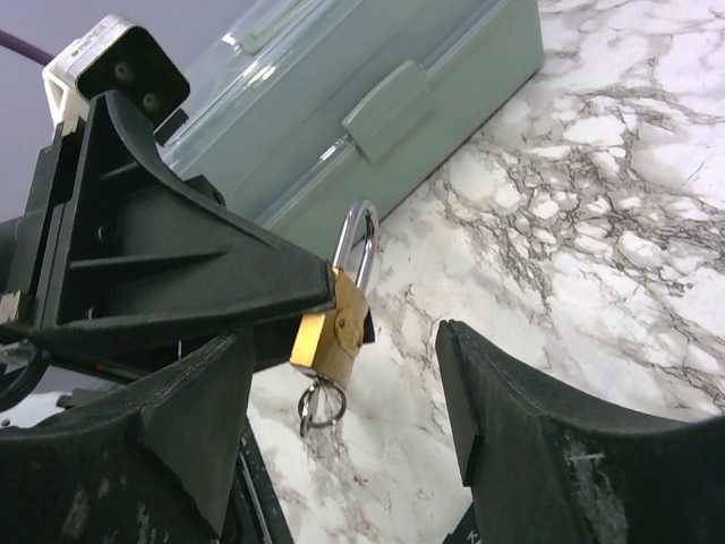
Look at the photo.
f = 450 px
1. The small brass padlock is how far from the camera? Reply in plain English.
The range from the camera to the small brass padlock is 13.1 cm.
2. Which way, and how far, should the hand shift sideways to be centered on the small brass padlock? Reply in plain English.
The TCP must translate sideways to align with the small brass padlock, by 0.5 cm left.
